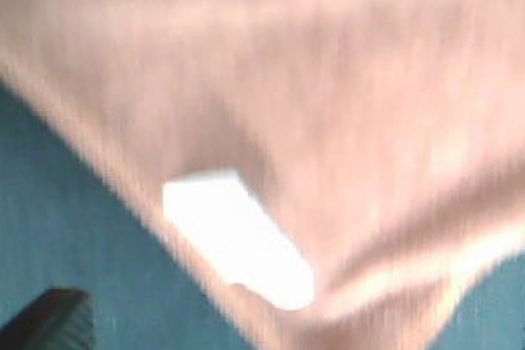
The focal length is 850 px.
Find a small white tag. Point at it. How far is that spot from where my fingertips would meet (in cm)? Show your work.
Where the fingertips would meet: at (306, 347), depth ≈ 12.1 cm
Small white tag: at (212, 208), depth ≈ 20.2 cm
Forward = object depth − fingertip depth = 20.2 − 12.1 = 8.1 cm
Right of the fingertips ≈ -2.2 cm
Down from the fingertips ≈ -1.1 cm
Straight-line distance = √(forward² + right² + down²) = √(8.1² + (-2.2)² + (-1.1)²) = 8.5 cm
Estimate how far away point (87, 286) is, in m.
0.204
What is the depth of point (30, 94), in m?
0.184
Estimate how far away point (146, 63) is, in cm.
18.6
